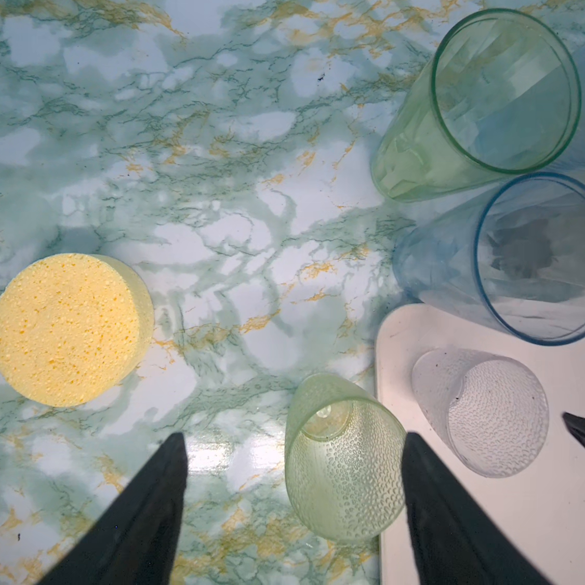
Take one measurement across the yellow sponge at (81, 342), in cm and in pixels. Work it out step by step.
True size ≈ 10.1 cm
Edges: (30, 265), (111, 386)
Apparent size = sqrt((111 - 30)^2 + (386 - 265)^2) = 146 px
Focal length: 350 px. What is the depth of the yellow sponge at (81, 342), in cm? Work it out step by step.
Distance = focal length * true size / apparent size = 350 * 10.1 / 146 = 24.2 cm
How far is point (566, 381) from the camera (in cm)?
32.1
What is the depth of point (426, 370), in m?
0.273
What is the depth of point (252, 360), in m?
0.298
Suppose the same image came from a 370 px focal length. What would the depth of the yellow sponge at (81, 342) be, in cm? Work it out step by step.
Distance = focal length * true size / apparent size = 370 * 10.1 / 146 = 25.6 cm
